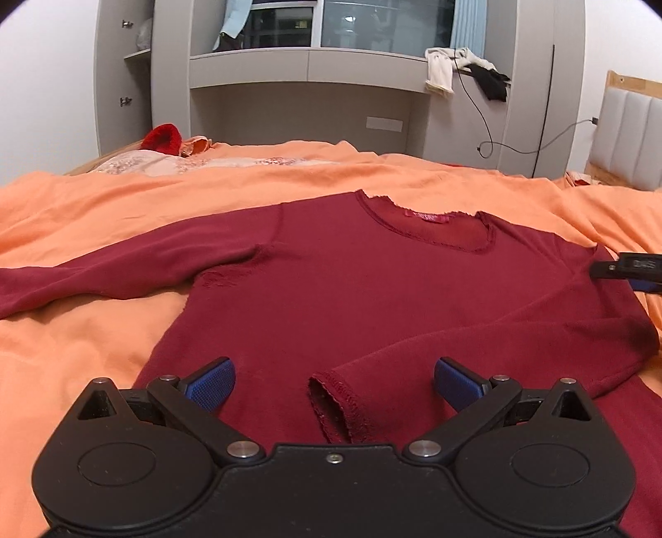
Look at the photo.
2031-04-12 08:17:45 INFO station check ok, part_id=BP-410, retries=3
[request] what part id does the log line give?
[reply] BP-410
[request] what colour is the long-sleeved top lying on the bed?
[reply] it's a dark red, kind of maroon.
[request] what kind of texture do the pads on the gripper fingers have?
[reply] they have a fine, grid-like textured surface.
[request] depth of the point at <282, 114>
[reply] 1938 mm
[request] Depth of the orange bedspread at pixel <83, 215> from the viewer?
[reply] 342 mm
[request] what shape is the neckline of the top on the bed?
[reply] round, like a scoop
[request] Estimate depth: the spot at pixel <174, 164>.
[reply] 730 mm
